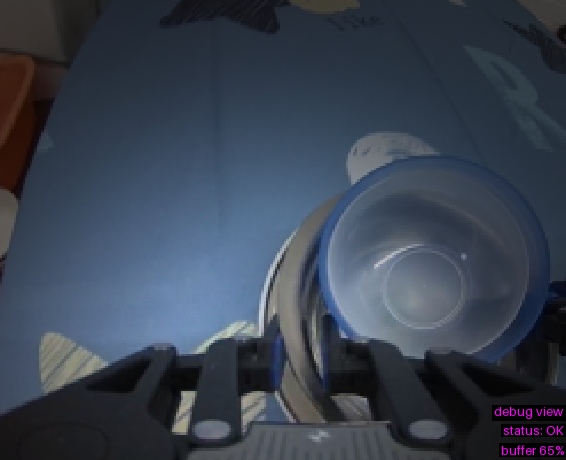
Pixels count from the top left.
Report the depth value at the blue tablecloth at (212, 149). Roughly 0.292 metres
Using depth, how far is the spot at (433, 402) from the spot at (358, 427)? Roughly 0.017 metres
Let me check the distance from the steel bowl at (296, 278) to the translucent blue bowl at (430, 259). Roughly 0.064 metres
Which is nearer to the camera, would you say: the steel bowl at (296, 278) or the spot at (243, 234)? The steel bowl at (296, 278)
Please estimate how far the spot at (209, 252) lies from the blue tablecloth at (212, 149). Roughly 0.092 metres
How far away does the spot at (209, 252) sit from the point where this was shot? Roughly 0.247 metres
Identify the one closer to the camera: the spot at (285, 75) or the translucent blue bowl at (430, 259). The translucent blue bowl at (430, 259)
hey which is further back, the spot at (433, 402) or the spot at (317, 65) The spot at (317, 65)
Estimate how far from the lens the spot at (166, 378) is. Roughly 0.083 metres
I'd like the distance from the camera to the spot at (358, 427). Roughly 0.059 metres
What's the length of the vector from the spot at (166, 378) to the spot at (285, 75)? Roughly 0.330 metres
